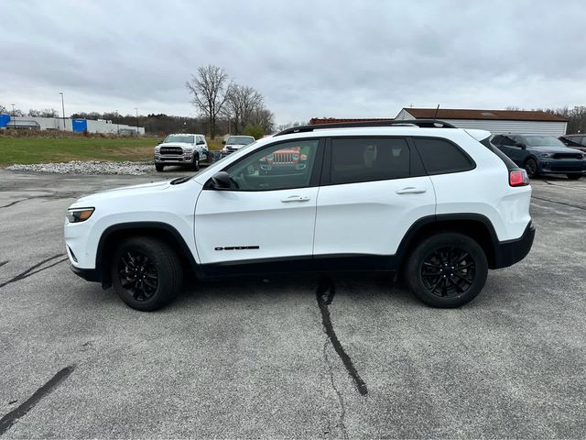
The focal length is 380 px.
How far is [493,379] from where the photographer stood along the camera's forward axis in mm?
2711

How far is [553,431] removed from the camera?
222 cm

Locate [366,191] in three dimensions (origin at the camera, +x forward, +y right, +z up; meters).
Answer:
(3.60, 0.70, 0.27)

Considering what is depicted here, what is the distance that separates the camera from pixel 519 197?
3.70 m

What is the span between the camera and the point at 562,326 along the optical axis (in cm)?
344

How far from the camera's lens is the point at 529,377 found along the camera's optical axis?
2721 mm

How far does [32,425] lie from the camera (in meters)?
2.29

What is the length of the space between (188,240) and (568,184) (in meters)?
15.6

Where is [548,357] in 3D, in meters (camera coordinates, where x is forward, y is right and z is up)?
(2.95, 1.99, -1.07)

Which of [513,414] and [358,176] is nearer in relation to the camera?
[513,414]

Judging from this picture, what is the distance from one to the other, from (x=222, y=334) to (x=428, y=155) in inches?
102

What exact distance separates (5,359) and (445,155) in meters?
4.20

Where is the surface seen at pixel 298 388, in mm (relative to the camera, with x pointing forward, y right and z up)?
(2633, 41, -1167)

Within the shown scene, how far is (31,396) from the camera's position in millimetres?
2559

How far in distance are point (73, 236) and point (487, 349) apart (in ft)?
12.7

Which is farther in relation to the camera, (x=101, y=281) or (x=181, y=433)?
(x=101, y=281)

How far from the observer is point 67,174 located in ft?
62.1

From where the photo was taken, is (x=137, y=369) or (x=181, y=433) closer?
(x=181, y=433)

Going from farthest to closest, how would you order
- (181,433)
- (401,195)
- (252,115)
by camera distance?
(252,115) > (401,195) > (181,433)

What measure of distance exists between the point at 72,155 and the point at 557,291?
33302 millimetres

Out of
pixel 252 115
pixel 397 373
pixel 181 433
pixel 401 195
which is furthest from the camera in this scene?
pixel 252 115

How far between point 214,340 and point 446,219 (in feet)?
7.85

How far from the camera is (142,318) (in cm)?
366
